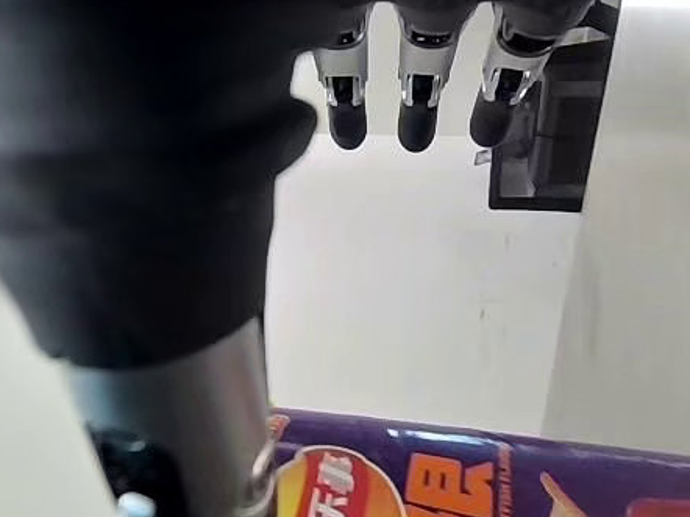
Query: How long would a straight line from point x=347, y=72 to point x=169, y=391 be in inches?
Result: 5.2 inches
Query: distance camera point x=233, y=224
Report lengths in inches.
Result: 2.2 inches
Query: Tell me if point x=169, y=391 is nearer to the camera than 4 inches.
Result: Yes
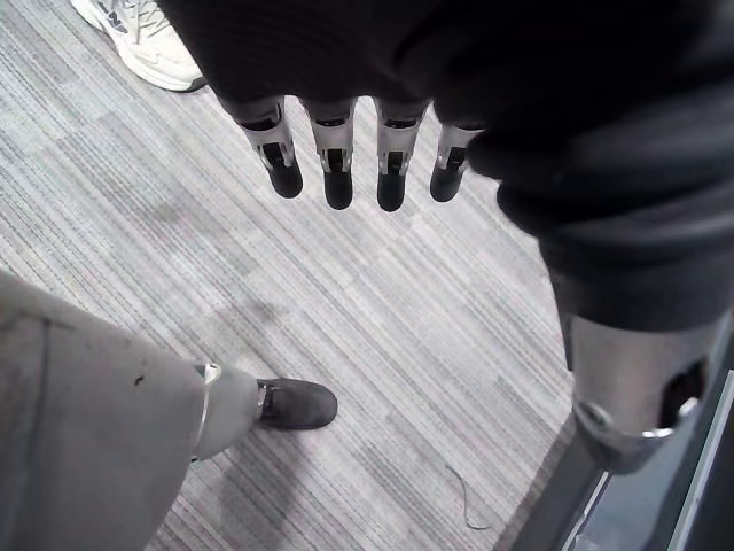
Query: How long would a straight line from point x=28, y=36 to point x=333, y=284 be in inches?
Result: 25.9 inches
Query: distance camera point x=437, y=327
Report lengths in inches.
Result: 24.8 inches
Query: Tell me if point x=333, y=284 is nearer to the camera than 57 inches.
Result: Yes
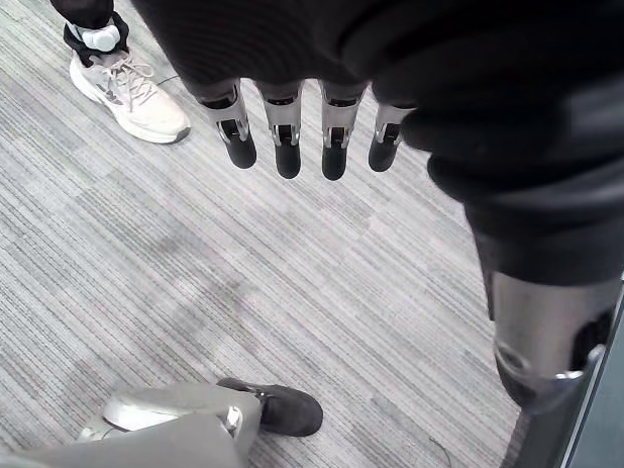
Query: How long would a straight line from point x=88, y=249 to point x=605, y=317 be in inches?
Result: 26.9 inches
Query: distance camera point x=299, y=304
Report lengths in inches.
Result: 23.2 inches
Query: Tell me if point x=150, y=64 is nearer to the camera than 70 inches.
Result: Yes
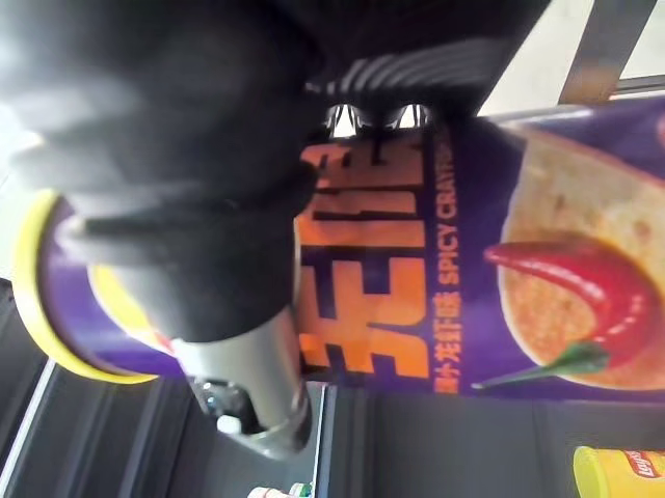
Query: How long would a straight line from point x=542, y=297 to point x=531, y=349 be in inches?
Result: 0.5 inches
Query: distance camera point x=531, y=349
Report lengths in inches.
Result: 2.9 inches
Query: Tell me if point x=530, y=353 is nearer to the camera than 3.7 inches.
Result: Yes
